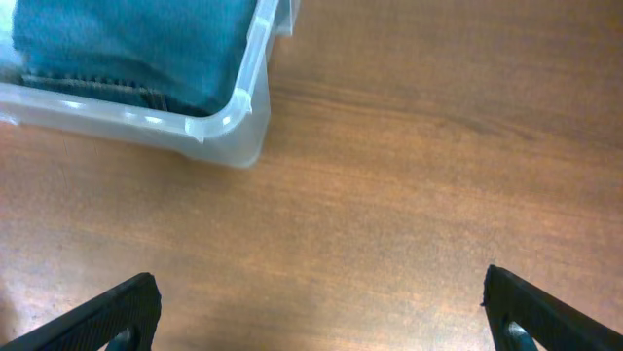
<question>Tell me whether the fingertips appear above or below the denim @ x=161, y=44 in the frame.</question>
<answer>below</answer>
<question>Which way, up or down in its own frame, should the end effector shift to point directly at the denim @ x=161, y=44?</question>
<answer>up</answer>
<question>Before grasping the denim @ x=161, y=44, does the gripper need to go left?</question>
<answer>yes</answer>
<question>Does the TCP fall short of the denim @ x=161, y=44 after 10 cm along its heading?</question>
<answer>yes</answer>
